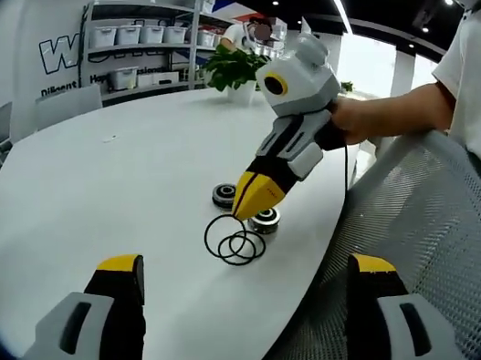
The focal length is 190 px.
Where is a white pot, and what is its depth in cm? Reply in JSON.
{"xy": [242, 96], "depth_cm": 91.0}
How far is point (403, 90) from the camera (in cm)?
391.8
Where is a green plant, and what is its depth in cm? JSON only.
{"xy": [234, 68], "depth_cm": 81.2}
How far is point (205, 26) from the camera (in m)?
2.671
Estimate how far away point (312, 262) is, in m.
0.203
